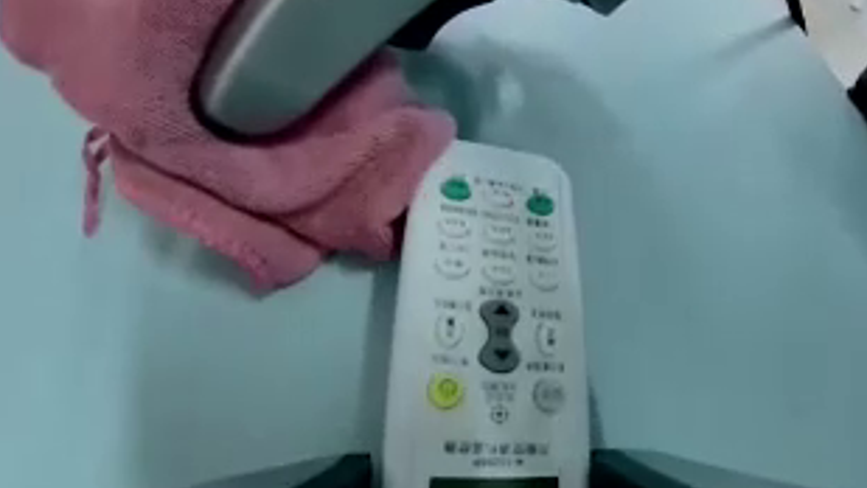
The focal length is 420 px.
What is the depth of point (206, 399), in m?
0.11
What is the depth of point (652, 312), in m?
0.12
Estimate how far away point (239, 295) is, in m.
0.12
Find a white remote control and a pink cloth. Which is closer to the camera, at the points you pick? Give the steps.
White remote control: at (492, 385), depth ≈ 9.5 cm
Pink cloth: at (133, 26), depth ≈ 6.9 cm
Compare the depths: 6.9 < 9.5
Closer to the camera: pink cloth
